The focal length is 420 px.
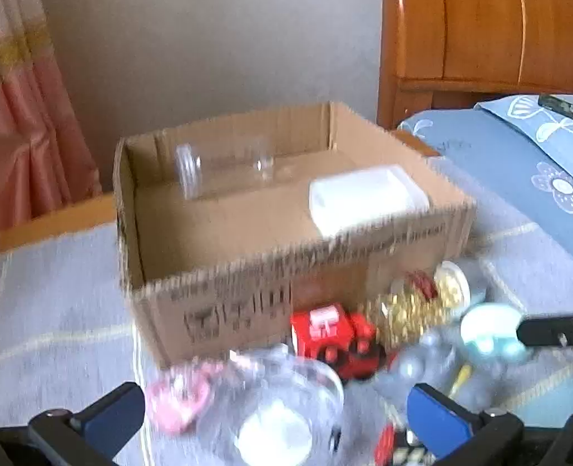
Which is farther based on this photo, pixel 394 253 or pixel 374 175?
pixel 374 175

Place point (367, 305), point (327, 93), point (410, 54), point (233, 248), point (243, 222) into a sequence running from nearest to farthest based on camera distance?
point (367, 305), point (233, 248), point (243, 222), point (410, 54), point (327, 93)

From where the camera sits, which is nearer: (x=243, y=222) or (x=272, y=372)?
(x=272, y=372)

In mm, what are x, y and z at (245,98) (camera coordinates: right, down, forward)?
(-96, -326, 966)

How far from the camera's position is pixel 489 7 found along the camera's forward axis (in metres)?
0.785

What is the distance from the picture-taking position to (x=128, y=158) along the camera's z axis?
41.2 centimetres

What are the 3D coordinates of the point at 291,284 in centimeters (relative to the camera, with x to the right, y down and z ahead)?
(0.3, 3.2, 25.6)

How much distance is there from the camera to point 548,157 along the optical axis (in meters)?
0.729

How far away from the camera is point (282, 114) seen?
456mm

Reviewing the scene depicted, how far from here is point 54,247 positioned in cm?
37.7

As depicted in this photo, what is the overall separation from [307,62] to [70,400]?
0.910 meters

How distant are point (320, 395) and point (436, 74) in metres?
0.808

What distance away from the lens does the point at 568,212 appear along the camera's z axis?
59.3 centimetres

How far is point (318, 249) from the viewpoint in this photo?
249 millimetres

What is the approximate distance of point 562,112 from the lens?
0.728 meters

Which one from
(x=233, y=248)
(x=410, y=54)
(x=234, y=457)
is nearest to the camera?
(x=234, y=457)

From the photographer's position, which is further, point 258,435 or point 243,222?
point 243,222

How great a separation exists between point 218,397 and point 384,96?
33.34 inches

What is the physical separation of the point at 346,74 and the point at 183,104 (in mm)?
407

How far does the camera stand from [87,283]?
33.1 cm

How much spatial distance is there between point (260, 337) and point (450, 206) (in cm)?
16.1

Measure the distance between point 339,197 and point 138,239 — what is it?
0.177 metres

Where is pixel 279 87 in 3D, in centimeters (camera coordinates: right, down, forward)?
(-1.5, -35.8, 97.3)
